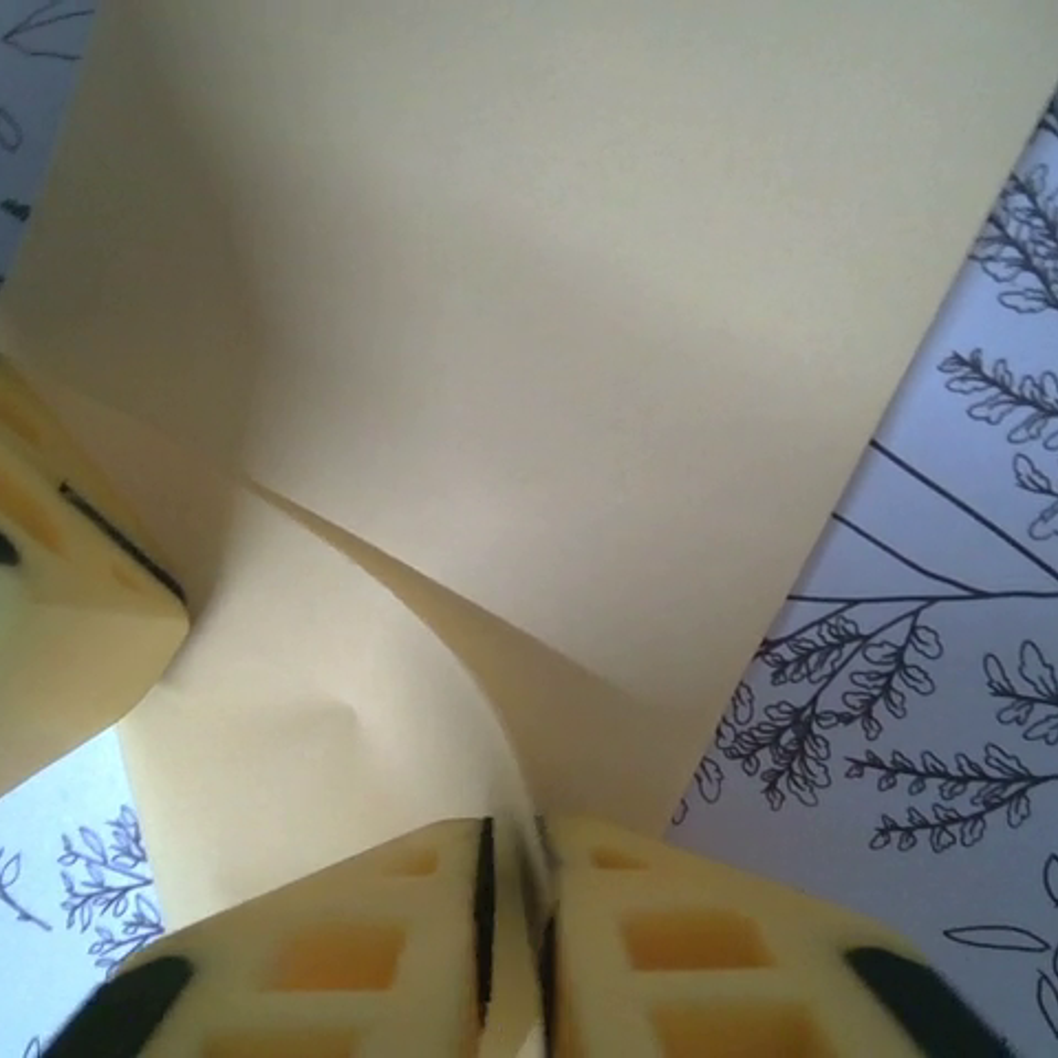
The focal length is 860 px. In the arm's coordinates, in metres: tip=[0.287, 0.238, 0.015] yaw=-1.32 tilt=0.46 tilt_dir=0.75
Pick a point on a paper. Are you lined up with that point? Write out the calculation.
Paper: at (554, 292)
Going straight down, the gripper lands at: (517, 853)
Gap right in the picture ≈ 0.005 m
Gap up in the picture ≈ 0.061 m
Picture right, in the arm's axes = (cos(yaw), sin(yaw)) = (cos(-1.32), sin(-1.32)) = (0.248, -0.969)
Picture up, in the arm's axes = (-sin(yaw), cos(yaw)) = (0.969, 0.248)
Move = gap right × picture right + gap up × picture up = 0.005 × (0.248, -0.969) + 0.061 × (0.969, 0.248) = (0.060, 0.010) m
Goal = tip + move = (0.287, 0.238) + (0.060, 0.010) = (0.347, 0.248) m
Distance to move = √(0.060² + 0.010²) = 0.061 m
Lined up (within 0.02 m)? 0.061 ≥ 0.02, so no
